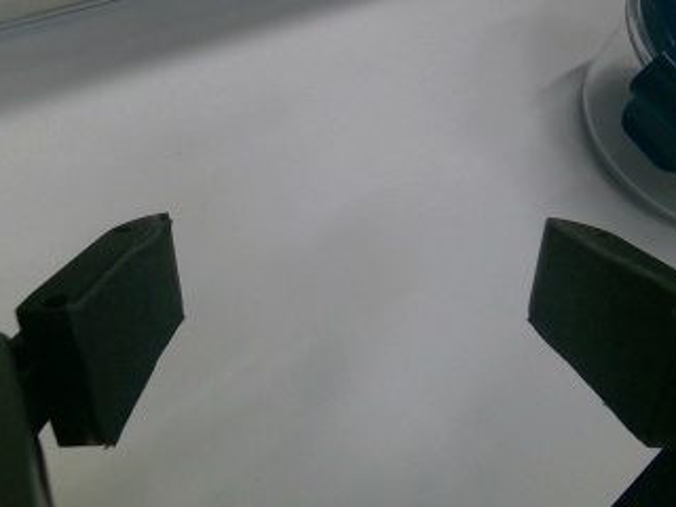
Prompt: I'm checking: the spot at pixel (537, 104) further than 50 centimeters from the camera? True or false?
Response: false

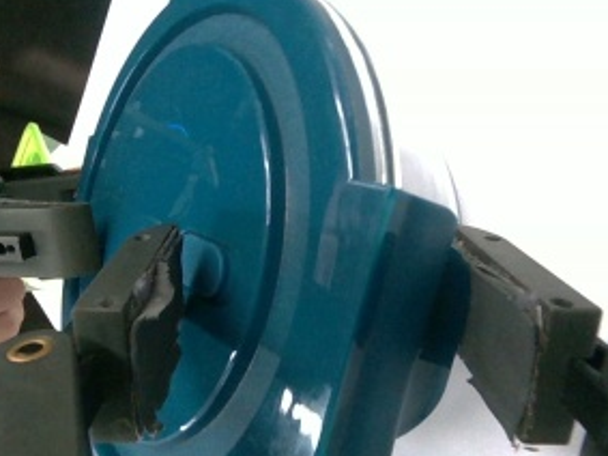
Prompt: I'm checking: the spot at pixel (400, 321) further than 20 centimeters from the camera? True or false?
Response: false

